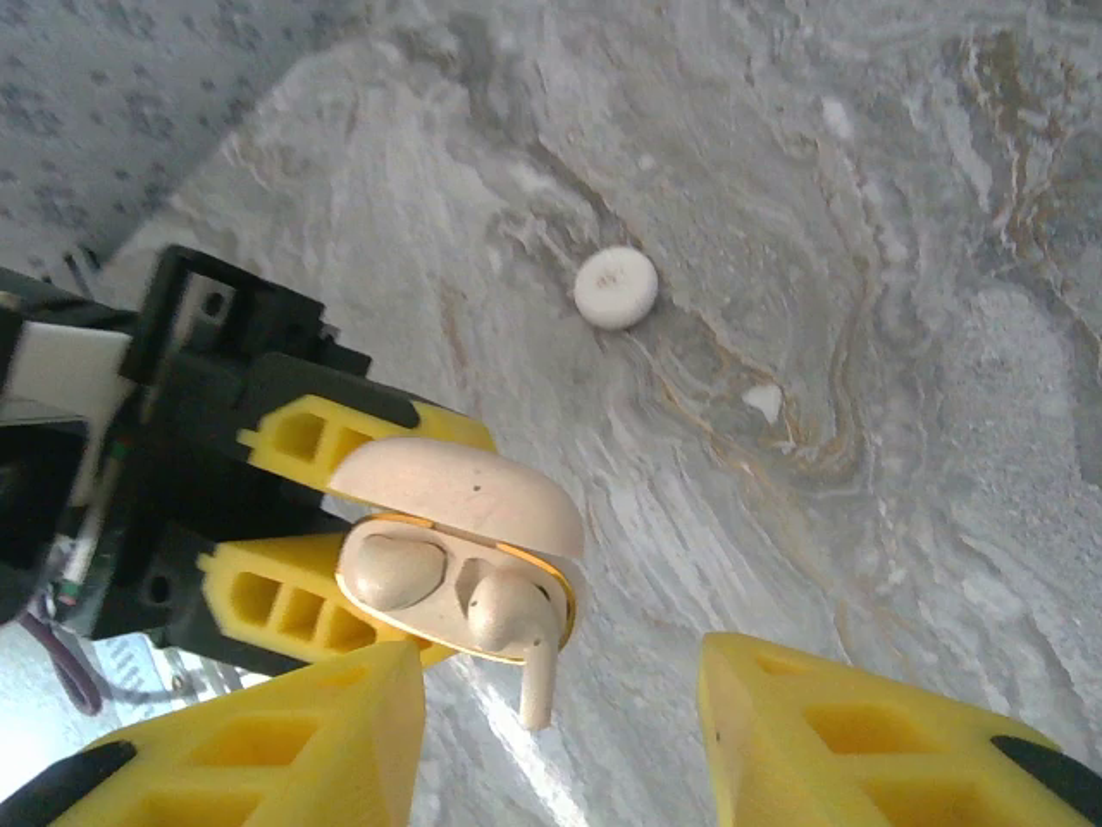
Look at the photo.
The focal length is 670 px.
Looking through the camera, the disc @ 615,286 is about 38.4 cm away.
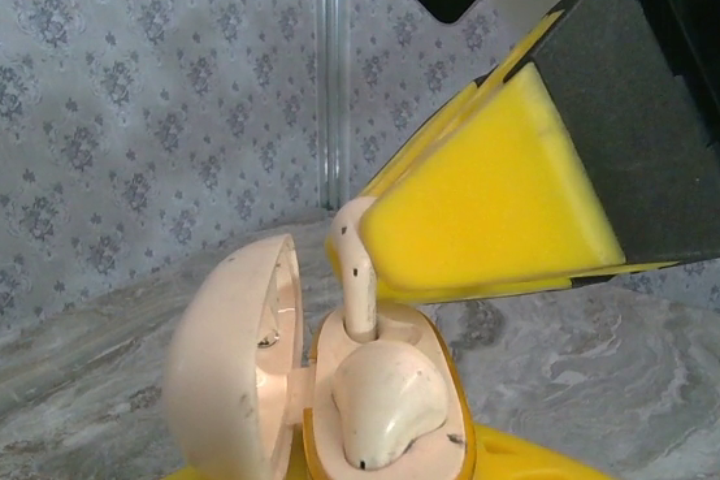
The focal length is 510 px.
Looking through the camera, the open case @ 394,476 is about 5.8 cm away.
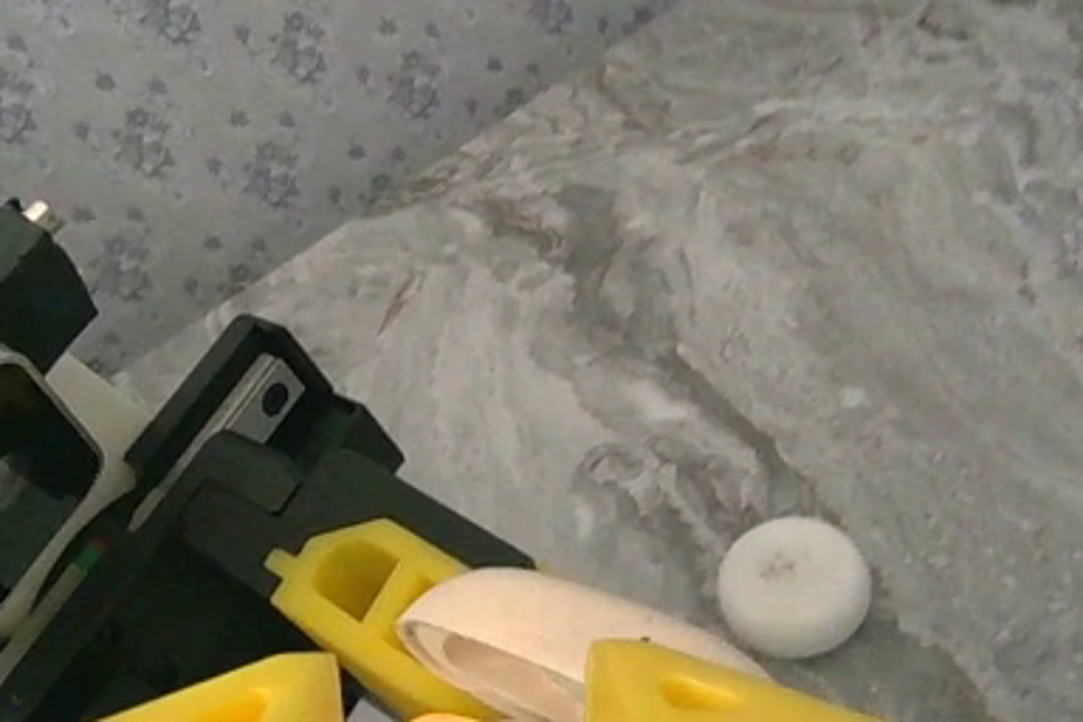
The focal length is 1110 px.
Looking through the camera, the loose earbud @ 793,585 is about 35.7 cm away.
